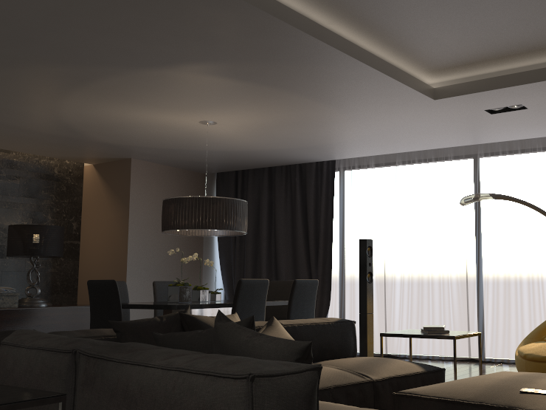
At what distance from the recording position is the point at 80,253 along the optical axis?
896 centimetres

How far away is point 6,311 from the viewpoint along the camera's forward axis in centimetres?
746

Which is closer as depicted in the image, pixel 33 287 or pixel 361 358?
pixel 361 358

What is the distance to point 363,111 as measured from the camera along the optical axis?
19.5 ft

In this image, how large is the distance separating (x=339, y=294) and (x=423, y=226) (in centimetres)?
149

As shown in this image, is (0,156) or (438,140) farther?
(0,156)

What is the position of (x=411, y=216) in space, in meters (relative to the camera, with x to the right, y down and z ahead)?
(1.75, 0.15, 8.09)

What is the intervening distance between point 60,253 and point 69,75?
341cm

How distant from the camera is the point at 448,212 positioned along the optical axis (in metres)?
7.74

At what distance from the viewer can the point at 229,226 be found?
241 inches

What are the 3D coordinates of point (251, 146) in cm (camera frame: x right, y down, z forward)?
(-23, -67, 761)

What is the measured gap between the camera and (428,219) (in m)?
7.98

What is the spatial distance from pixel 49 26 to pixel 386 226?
507 centimetres

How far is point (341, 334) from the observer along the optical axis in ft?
14.9

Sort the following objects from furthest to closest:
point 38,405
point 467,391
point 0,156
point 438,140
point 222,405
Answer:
point 0,156 > point 438,140 > point 467,391 > point 38,405 > point 222,405

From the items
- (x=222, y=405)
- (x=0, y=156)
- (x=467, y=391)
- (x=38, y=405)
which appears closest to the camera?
(x=222, y=405)

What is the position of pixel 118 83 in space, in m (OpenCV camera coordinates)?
(-1.20, -0.96, 5.38)

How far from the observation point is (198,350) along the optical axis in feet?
8.32

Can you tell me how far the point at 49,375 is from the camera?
2675 mm

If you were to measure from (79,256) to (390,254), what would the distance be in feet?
13.3

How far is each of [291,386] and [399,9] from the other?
3.04 m

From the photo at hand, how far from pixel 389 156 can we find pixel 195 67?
13.2 feet

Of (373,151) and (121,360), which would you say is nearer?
(121,360)
